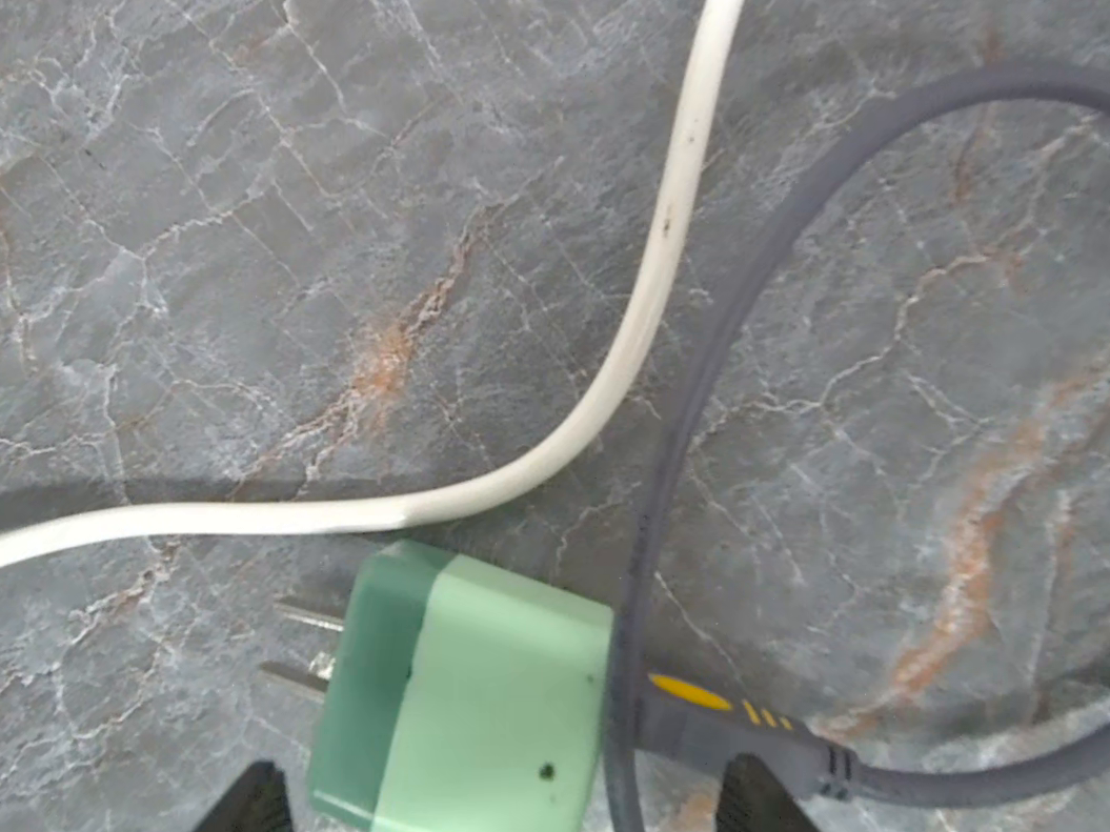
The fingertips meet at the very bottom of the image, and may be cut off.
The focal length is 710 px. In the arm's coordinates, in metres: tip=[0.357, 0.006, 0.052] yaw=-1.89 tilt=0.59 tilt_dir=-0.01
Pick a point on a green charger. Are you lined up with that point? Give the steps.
Green charger: pixel (483, 711)
Going straight down, the gripper lands at: (511, 771)
Offset right in the image ≈ -0.005 m
Offset up in the image ≈ 0.008 m
Image right, in the arm's axes = (cos(yaw), sin(yaw)) = (cos(-1.89), sin(-1.89)) = (-0.314, -0.949)
Image up, in the arm's axes = (-sin(yaw), cos(yaw)) = (0.949, -0.314)
Move = offset right × image right + offset up × image up = -0.005 × (-0.314, -0.949) + 0.008 × (0.949, -0.314) = (0.009, 0.002) m
Target = tip + move = (0.357, 0.006) + (0.009, 0.002) = (0.366, 0.008) m
Distance to move = √(0.009² + 0.002²) = 0.009 m
Lined up (within 0.02 m)? 0.009 < 0.02, so yes
